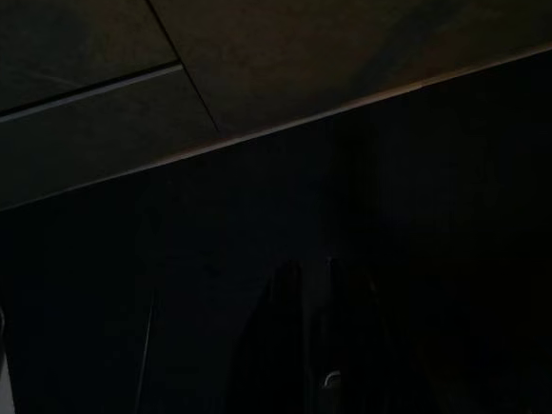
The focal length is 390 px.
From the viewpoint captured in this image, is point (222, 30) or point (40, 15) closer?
point (40, 15)

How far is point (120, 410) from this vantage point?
28.01 inches

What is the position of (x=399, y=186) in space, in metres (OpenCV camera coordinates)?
(0.226, -0.038, 0.692)

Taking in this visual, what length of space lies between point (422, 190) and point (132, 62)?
0.533 meters

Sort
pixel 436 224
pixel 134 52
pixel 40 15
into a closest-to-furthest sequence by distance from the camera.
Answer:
pixel 40 15, pixel 134 52, pixel 436 224

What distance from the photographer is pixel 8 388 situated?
72.0 centimetres

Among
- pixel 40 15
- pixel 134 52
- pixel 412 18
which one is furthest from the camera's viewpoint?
pixel 412 18

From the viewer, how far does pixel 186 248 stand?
0.720 metres

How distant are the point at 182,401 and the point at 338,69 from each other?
0.623 metres

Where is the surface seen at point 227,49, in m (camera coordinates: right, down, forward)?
(-0.045, -0.150, 0.362)

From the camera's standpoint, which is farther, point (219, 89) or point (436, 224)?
point (436, 224)

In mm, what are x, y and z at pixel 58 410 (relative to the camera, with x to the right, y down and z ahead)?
(-398, 373, 720)

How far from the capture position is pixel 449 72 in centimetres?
60.3

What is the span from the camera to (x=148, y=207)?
28.37 inches

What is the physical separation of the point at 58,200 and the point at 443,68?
0.706 meters

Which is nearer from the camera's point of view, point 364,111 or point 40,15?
point 40,15

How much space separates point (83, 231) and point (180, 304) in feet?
0.740

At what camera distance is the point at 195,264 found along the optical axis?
719 millimetres

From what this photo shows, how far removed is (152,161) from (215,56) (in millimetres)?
306

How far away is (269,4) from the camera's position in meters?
0.315

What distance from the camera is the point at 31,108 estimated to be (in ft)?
1.230

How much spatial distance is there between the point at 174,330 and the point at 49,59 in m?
0.533

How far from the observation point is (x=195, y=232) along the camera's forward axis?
719 millimetres
